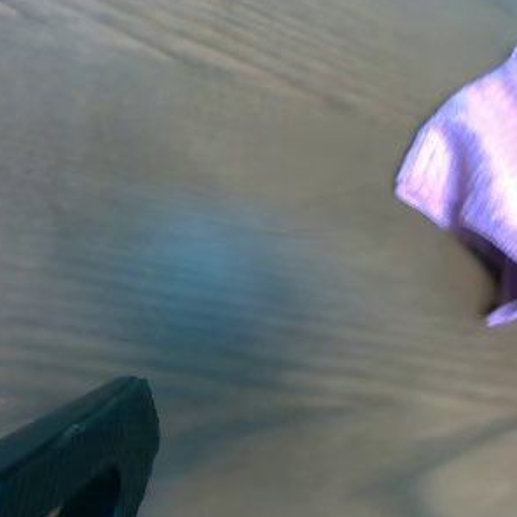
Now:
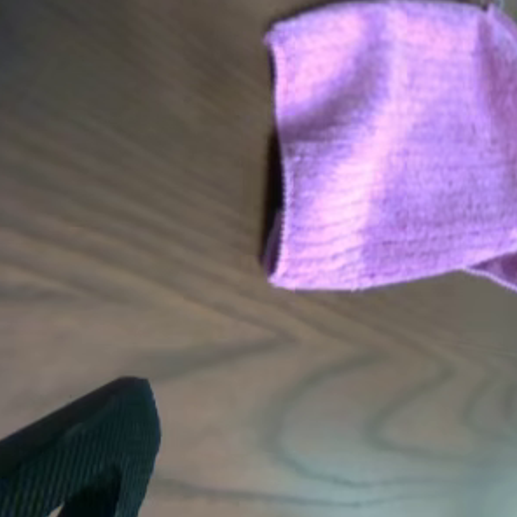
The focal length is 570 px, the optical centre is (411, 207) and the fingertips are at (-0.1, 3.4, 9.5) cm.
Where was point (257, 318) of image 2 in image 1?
[500, 397]
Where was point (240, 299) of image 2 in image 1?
[478, 385]
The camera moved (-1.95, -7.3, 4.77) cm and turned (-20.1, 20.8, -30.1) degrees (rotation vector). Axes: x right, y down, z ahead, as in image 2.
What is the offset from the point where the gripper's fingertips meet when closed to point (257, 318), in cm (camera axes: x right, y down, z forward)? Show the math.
Same point in image 1: (500, 397)
Lens distortion: small
Without the rotation = (500, 397) rotated by (20.1, -20.8, 30.1) degrees = (244, 164)
Disparity in y = 164 - 318 = -154 px
Pixels from centre = 164 - 207 = -43 px
Depth = (focal length · move down - pixels from centre · move ahead) / disparity = (570 · (-7.3) - (-43) · 4.77) / (-154) = (-4161 - (-205.11)) / (-154) = -3955.89 / (-154) = 25.7 cm
Right of the camera = (x - centre x) · depth / focal length = (257 - 411) · 25.7 / 570 = -6.9 cm
Down from the camera = (y - centre y) · depth / focal length = (318 - 207) · 25.7 / 570 = 5.0 cm
From the fingertips = (right, down, depth) - fingertips = (-6.9, 5.0, 25.7) - (-0.1, 3.4, 9.5) = (-6.8, 1.6, 16.2) cm
Between the fingers? no
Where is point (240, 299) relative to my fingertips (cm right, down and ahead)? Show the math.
Same point in image 1: (478, 385)
Lens distortion: small
Without the rotation = (478, 385) rotated by (20.1, -20.8, 30.1) degrees = (230, 144)
Disparity in y = 144 - 299 = -155 px
Pixels from centre = 144 - 207 = -63 px
Depth = (focal length · move down - pixels from centre · move ahead) / disparity = (570 · (-7.3) - (-63) · 4.77) / (-155) = (-4161 - (-300.51)) / (-155) = -3860.49 / (-155) = 24.9 cm
Right of the camera = (x - centre x) · depth / focal length = (240 - 411) · 24.9 / 570 = -7.5 cm
Down from the camera = (y - centre y) · depth / focal length = (299 - 207) · 24.9 / 570 = 4.0 cm
From the fingertips = (right, down, depth) - fingertips = (-7.5, 4.0, 24.9) - (-0.1, 3.4, 9.5) = (-7.4, 0.6, 15.4) cm
Between the fingers? no
